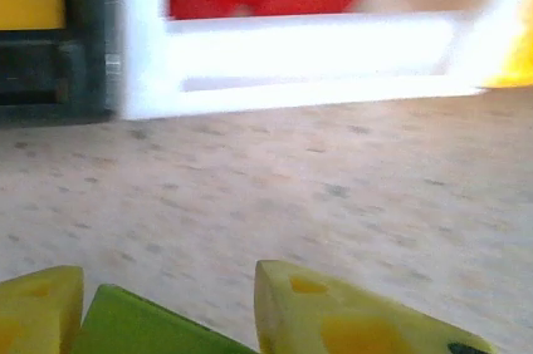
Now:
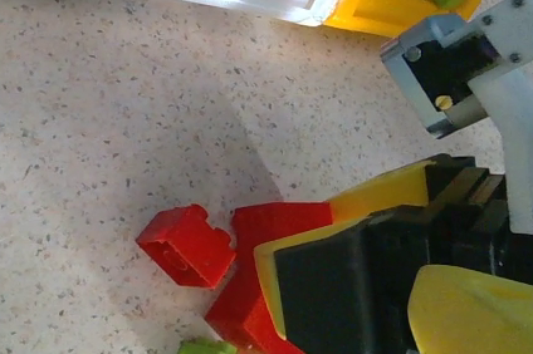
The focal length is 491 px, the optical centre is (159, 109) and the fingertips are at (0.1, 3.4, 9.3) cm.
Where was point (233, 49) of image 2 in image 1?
[327, 155]
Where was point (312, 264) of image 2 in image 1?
out of view
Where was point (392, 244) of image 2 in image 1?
out of view
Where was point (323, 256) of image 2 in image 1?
out of view
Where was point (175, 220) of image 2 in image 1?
out of view
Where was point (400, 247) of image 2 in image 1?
out of view
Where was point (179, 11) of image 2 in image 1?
[221, 117]
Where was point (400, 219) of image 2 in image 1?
out of view
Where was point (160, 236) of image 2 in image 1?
out of view
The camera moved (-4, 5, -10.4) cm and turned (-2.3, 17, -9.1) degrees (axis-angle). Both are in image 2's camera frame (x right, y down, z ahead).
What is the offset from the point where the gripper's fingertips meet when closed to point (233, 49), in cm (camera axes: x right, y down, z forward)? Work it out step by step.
Match in image 1: (327, 155)
Lens distortion: small
Corrected for the turn = (327, 155) rotated by (2.3, -17, 9.1) degrees = (168, 147)
Disparity in y = 147 - 49 = 98 px
Pixels from centre = 147 - 109 = 38 px
Depth = (focal length × move down - pixels from centre × move ahead) / disparity = (491 × 5 - 38 × (-10.4)) / 98 = (2455 - (-395.2)) / 98 = 2850.2 / 98 = 29.1 cm
Right of the camera = (x - centre x) × depth / focal length = (233 - 159) × 29.1 / 491 = 4.4 cm
Down from the camera = (y - centre y) × depth / focal length = (49 - 109) × 29.1 / 491 = -3.6 cm
From the fingertips = (right, down, depth) - fingertips = (4.4, -3.6, 29.1) - (0.1, 3.4, 9.3) = (4.3, -7.0, 19.8) cm
Would closing now pinch that exact spot? no
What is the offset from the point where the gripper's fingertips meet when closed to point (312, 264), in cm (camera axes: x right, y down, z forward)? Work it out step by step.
Match in image 1: out of view, so can't triangulate
Depth by eye ≈ 17.4 cm
Right of the camera = (x - centre x) × depth / focal length = (312 - 159) × 17.4 / 491 = 5.4 cm
Down from the camera = (y - centre y) × depth / focal length = (264 - 109) × 17.4 / 491 = 5.5 cm
From the fingertips = (right, down, depth) - fingertips = (5.4, 5.5, 17.4) - (0.1, 3.4, 9.3) = (5.3, 2.1, 8.1) cm
Would closing now pinch that exact spot? no
